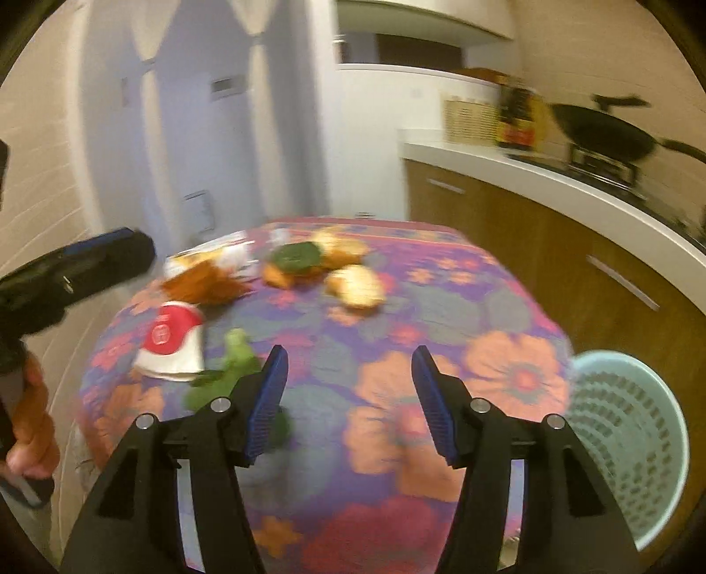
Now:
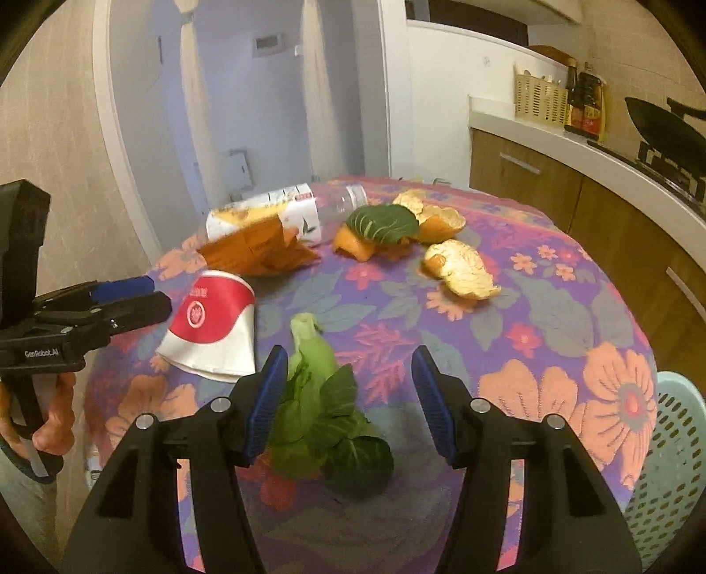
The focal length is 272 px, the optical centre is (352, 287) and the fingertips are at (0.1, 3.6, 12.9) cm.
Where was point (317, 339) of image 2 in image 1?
[244, 346]
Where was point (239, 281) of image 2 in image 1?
[190, 309]
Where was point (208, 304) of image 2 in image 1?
[169, 326]
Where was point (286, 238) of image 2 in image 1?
[221, 275]
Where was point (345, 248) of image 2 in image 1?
[271, 280]
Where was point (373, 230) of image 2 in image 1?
[287, 264]
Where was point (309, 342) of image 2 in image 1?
[236, 348]
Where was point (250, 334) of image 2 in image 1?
[200, 347]
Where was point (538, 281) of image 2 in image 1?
[432, 288]
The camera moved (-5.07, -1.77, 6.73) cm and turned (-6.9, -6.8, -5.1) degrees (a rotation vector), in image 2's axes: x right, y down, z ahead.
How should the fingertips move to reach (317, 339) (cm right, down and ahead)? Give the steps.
In image 1: (244, 346)
Lens distortion: too large to triangulate
Depth ≈ 17.3 cm
Right of the camera = (x - centre x) · depth / focal length = (317 - 352) · 17.3 / 272 = -2.2 cm
Down from the camera = (y - centre y) · depth / focal length = (339 - 287) · 17.3 / 272 = 3.3 cm
Offset = (right, down, depth) - fingertips = (-2.2, 3.3, 17.3) - (0.1, 3.6, 12.9) = (-2.3, -0.3, 4.4) cm
Between the fingers? no
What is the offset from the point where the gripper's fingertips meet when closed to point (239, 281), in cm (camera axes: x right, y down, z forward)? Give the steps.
In image 1: (190, 309)
Lens distortion: too large to triangulate
Depth ≈ 19.2 cm
Right of the camera ≈ -8.5 cm
Down from the camera ≈ -0.4 cm
Offset = (right, down, depth) - fingertips = (-8.5, -0.4, 19.2) - (0.1, 3.6, 12.9) = (-8.6, -4.0, 6.3) cm
Between the fingers? no
